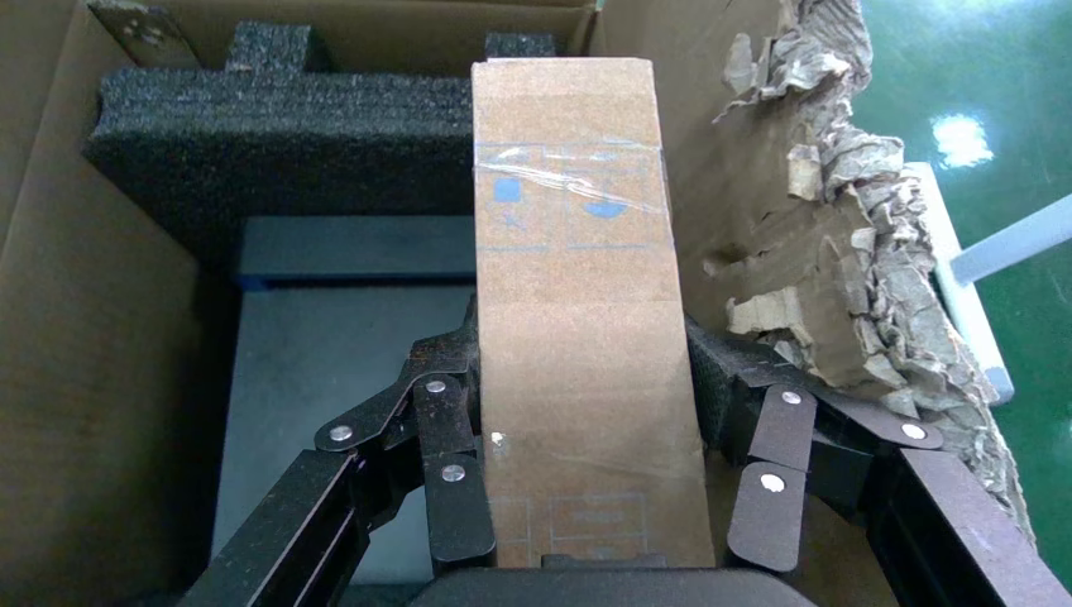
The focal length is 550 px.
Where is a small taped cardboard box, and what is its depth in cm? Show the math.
Location: (593, 448)
Opposite edges: (479, 325), (680, 304)
Apparent span = √((680 − 479)² + (325 − 304)²) = 202 px
True span ≈ 4.9 cm
Depth = focal length × true span / apparent span = 550 × 4.9 / 202 = 13.3 cm
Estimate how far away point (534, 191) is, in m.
0.142
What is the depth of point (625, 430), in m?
0.126
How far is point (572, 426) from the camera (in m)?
0.126
